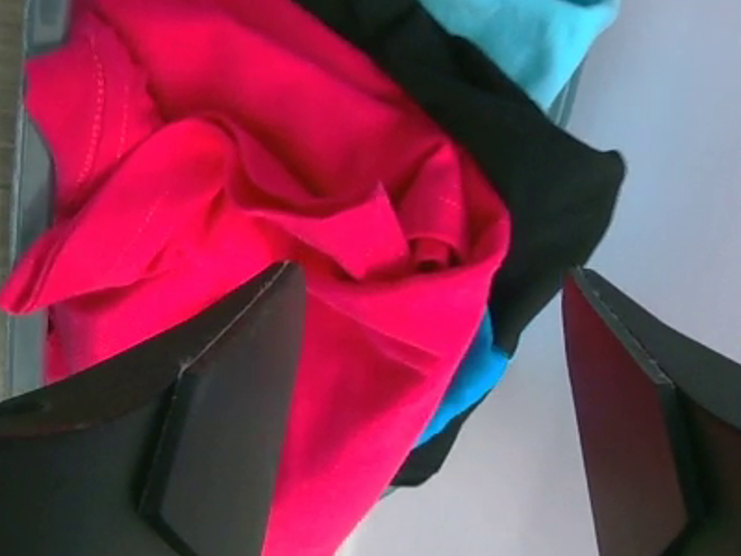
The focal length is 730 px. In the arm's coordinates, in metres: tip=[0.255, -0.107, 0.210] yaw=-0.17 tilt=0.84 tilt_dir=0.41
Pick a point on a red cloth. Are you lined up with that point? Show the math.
Red cloth: at (226, 139)
Where the gripper would land if lowered straight down: (224, 145)
Offset right in the picture ≈ 0.002 m
Offset up in the picture ≈ 0.001 m
Picture right, in the arm's axes = (cos(yaw), sin(yaw)) = (cos(-0.17), sin(-0.17)) = (0.986, -0.169)
Picture up, in the arm's axes = (-sin(yaw), cos(yaw)) = (0.169, 0.986)
Move = offset right · picture right + offset up · picture up = 0.002 · (0.986, -0.169) + 0.001 · (0.169, 0.986) = (0.002, 0.001) m
Goal = tip + move = (0.255, -0.107) + (0.002, 0.001) = (0.257, -0.106) m
Distance to move = √(0.002² + 0.001²) = 0.002 m
Lined up (within 0.02 m)? 0.002 < 0.02, so yes
